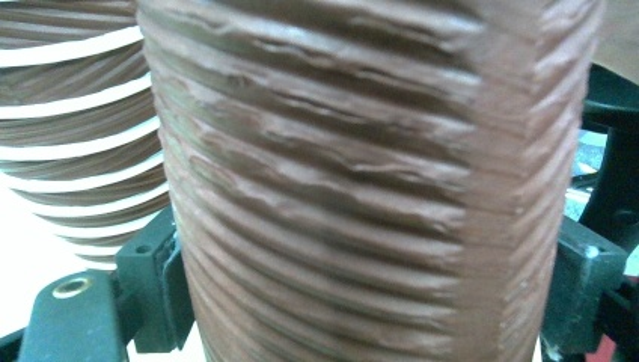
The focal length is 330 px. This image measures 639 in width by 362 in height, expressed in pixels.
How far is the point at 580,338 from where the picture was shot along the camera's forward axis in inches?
2.55

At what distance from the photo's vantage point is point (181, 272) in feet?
0.231

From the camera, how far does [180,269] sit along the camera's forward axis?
0.229 ft

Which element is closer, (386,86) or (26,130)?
(386,86)

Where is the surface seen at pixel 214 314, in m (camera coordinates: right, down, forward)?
(-0.020, 0.026, 0.062)

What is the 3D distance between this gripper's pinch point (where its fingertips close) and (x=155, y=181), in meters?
0.077

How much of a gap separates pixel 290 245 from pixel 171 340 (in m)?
0.040

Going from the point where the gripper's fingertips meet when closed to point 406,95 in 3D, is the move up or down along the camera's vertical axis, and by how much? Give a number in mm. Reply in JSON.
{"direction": "up", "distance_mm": 19}

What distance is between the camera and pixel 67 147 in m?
0.102

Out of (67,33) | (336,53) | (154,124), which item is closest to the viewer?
(336,53)

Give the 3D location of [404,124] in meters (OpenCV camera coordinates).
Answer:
(0.011, -0.008, 0.043)

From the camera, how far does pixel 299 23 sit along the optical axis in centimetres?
4.2

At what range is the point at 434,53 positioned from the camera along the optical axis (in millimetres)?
41

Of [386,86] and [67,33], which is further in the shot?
[67,33]

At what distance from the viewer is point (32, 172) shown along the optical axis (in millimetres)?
108

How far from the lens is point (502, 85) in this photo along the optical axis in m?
0.042

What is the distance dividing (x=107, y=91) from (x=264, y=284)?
83 millimetres

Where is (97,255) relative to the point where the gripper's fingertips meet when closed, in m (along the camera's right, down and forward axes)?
(-0.103, 0.024, 0.023)

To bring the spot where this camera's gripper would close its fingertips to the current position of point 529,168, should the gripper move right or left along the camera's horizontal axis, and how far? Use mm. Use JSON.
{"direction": "right", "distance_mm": 21}

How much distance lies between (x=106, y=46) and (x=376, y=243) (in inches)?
3.69

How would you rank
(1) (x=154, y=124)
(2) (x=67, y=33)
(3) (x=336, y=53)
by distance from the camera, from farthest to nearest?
(1) (x=154, y=124) > (2) (x=67, y=33) > (3) (x=336, y=53)

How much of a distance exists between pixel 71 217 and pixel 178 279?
0.087 metres

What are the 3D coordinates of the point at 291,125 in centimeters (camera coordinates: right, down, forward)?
(-0.4, -0.8, 4.6)

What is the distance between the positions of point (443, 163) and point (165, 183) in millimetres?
117

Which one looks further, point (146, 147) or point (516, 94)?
point (146, 147)

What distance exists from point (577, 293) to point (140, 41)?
129mm

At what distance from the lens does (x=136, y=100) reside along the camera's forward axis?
0.107 meters
